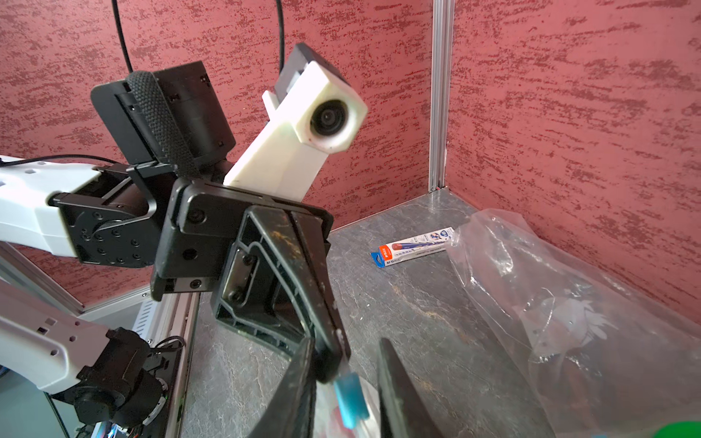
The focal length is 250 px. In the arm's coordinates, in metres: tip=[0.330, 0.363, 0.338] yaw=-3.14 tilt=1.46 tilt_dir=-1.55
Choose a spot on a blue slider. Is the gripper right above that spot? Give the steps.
Blue slider: at (351, 398)
Where the gripper would land: (347, 354)
Error right in the image ≈ 0.000 m
Error up in the image ≈ -0.012 m
Image right, in the arm's axes = (cos(yaw), sin(yaw)) = (cos(-3.14), sin(-3.14)) = (-1.000, -0.002)
Image up, in the arm's axes = (-sin(yaw), cos(yaw)) = (0.002, -1.000)
Move = error right * image right + error up * image up = 0.000 * (-1.000, -0.002) + (-0.012) * (0.002, -1.000) = (0.000, 0.012) m
Target = tip + move = (0.330, 0.363) + (0.000, 0.012) = (0.330, 0.375) m
Length of the move = sqrt(0.000^2 + 0.012^2) = 0.012 m
Lined up (within 0.02 m)? 0.012 < 0.02, so yes
